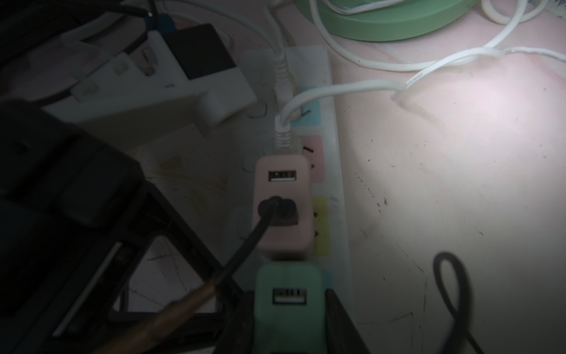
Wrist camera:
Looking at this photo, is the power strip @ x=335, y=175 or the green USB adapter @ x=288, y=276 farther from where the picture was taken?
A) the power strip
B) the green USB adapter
A
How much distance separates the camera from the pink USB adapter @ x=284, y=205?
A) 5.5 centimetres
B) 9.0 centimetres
B
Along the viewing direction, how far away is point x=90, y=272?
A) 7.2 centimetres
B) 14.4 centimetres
A
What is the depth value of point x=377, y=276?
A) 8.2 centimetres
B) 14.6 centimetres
B
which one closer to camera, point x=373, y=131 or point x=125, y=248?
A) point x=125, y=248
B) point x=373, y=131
A
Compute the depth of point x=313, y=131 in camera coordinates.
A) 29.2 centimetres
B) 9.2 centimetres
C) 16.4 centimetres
C
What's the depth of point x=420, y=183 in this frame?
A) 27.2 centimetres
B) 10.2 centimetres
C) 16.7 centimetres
C
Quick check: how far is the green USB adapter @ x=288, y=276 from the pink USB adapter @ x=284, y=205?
2.5 centimetres.
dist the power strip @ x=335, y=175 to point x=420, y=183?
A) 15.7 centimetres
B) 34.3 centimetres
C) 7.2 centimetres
C
